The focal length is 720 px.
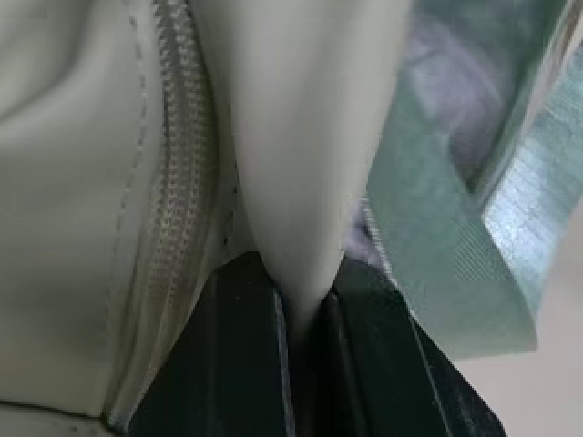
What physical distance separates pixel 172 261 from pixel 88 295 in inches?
0.55

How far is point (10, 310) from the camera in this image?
0.332ft

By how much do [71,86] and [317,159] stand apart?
36 millimetres

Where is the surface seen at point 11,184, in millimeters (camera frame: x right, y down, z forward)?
(-38, -5, 93)

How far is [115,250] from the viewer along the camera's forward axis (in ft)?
0.319

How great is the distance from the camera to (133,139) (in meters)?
0.094

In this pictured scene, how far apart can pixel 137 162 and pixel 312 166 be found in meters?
0.026

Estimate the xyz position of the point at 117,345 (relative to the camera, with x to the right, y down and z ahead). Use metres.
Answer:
(-0.025, 0.018, 0.102)

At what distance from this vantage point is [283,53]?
0.281 feet

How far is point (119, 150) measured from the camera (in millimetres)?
94

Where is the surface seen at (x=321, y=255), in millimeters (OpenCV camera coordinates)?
(3, 4, 79)

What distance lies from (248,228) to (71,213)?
0.027 m

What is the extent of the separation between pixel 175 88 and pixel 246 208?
0.020 metres

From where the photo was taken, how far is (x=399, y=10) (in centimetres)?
9.3

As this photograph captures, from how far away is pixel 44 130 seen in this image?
92 millimetres

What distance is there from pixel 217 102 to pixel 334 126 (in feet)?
0.058

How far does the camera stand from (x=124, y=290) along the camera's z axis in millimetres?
98

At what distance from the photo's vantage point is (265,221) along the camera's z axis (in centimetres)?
8.2

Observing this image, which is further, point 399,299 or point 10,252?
point 10,252
